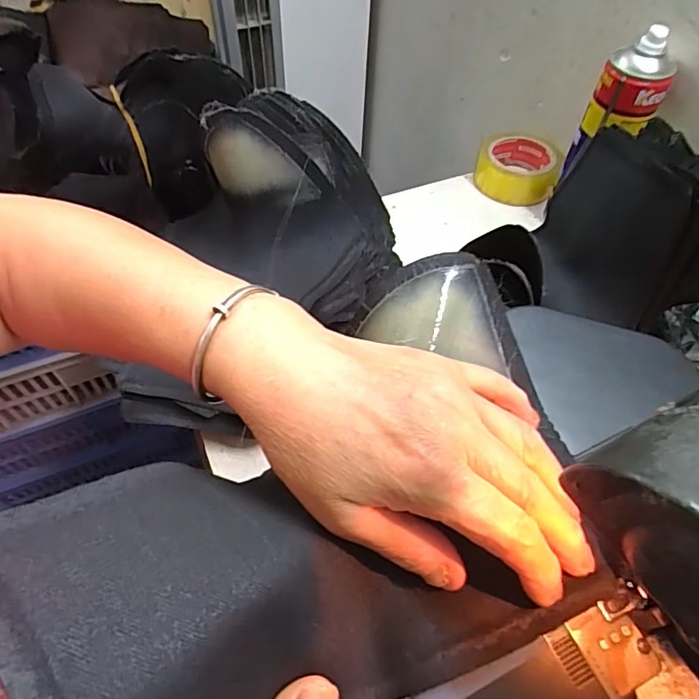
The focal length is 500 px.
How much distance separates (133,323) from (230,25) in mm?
857

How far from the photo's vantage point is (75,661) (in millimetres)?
149

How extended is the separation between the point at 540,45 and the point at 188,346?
2.145 ft

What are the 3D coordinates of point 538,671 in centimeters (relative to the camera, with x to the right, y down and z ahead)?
(7.6, 12.9, 20.0)

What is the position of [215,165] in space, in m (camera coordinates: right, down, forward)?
(-0.111, -0.152, 0.413)

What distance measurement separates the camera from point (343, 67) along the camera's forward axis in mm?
1307

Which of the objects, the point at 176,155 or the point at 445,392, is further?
the point at 176,155

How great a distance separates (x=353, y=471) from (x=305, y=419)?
1.07 inches

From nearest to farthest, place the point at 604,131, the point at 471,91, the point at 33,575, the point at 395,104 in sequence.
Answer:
the point at 33,575 < the point at 604,131 < the point at 471,91 < the point at 395,104

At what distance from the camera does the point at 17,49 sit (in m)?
0.543

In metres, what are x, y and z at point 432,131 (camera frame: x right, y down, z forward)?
(0.148, -0.389, 0.892)

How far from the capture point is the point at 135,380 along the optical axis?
43.0 centimetres

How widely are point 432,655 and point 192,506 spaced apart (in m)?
0.112

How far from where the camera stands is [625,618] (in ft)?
0.687

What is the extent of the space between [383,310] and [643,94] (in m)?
0.407

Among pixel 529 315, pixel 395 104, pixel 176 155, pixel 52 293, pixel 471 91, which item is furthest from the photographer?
pixel 395 104

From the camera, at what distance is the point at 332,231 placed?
1.540ft

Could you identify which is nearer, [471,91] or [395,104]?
[471,91]

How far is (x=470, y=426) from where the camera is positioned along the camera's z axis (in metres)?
0.197

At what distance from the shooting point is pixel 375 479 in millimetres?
186

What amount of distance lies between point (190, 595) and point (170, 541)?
0.023m

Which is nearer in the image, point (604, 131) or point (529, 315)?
point (529, 315)

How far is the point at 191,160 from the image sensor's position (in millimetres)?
543
